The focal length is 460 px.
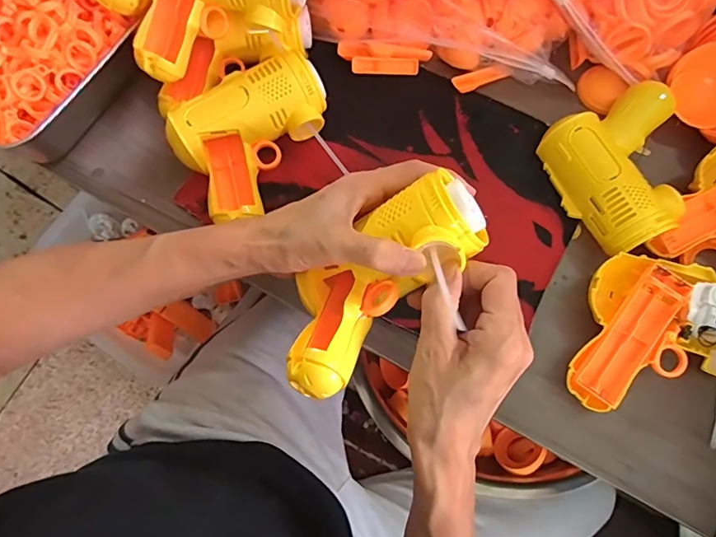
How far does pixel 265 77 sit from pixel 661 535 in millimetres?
758

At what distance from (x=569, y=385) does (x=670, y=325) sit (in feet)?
0.287

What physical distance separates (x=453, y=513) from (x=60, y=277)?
11.01 inches

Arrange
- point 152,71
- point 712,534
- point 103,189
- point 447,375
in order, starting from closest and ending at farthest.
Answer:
1. point 447,375
2. point 712,534
3. point 152,71
4. point 103,189

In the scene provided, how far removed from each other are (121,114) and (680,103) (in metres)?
0.518

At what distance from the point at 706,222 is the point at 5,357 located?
1.685 ft

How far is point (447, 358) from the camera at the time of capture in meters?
0.256

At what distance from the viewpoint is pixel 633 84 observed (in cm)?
40.2

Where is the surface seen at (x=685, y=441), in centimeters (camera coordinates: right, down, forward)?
(25.0, 13.2, 33.7)

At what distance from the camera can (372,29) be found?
0.432 m

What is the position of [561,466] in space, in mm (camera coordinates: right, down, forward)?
(233, 227, 511)

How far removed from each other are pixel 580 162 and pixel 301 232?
24.5 centimetres

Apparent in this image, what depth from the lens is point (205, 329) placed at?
2.117 ft

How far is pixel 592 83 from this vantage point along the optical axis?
1.388 ft

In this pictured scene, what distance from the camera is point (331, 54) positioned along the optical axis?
1.453ft

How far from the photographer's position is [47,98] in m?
0.403

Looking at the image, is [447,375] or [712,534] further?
[712,534]

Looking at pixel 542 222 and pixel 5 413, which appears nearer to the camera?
pixel 542 222

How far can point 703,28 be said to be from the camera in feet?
1.296

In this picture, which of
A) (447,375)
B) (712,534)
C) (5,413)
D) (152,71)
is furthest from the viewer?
(5,413)

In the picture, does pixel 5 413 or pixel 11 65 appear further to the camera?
pixel 5 413

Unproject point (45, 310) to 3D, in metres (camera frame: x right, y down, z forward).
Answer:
(-0.194, 0.027, 0.294)

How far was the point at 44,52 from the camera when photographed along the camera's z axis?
38.6 centimetres
